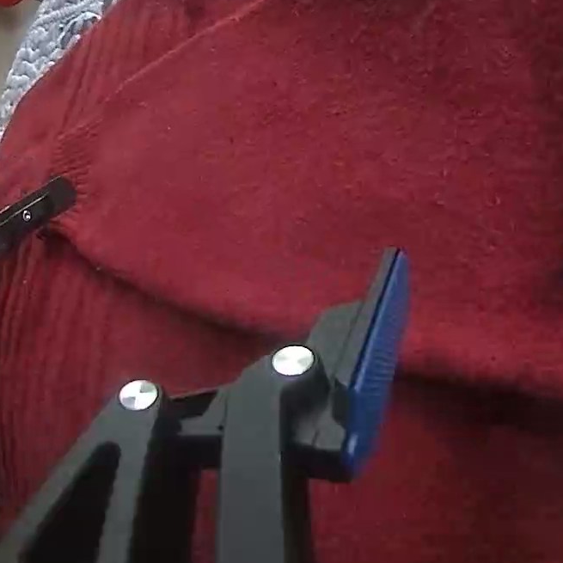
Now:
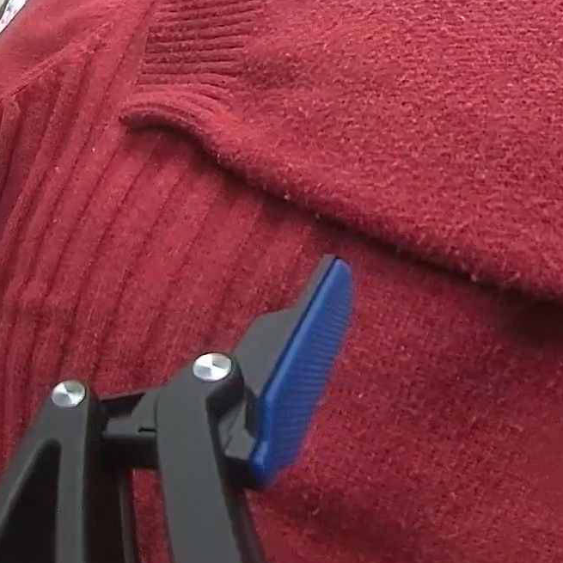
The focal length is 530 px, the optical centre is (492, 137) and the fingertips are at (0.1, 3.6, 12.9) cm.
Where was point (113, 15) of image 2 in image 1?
[34, 163]
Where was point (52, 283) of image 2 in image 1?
[16, 377]
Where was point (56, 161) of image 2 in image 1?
[11, 277]
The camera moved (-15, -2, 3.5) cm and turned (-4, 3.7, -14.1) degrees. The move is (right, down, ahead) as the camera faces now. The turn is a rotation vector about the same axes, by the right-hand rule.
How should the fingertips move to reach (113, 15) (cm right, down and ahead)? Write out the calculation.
In image 1: (34, 163)
Lens distortion: too large to triangulate
Depth ≈ 22.8 cm
Right of the camera ≈ -20.6 cm
Down from the camera ≈ -6.7 cm
Offset = (right, down, depth) − fingertips = (-20.6, -6.7, 22.8) − (0.1, 3.6, 12.9) = (-20.7, -10.3, 9.9) cm
Would closing now pinch that exact spot? no
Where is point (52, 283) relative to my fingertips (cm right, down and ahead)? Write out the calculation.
In image 1: (16, 377)
Lens distortion: too large to triangulate
Depth ≈ 16.2 cm
Right of the camera ≈ -18.9 cm
Down from the camera ≈ 6.3 cm
Offset = (right, down, depth) − fingertips = (-18.9, 6.3, 16.2) − (0.1, 3.6, 12.9) = (-19.0, 2.7, 3.3) cm
Would closing now pinch that exact spot? no
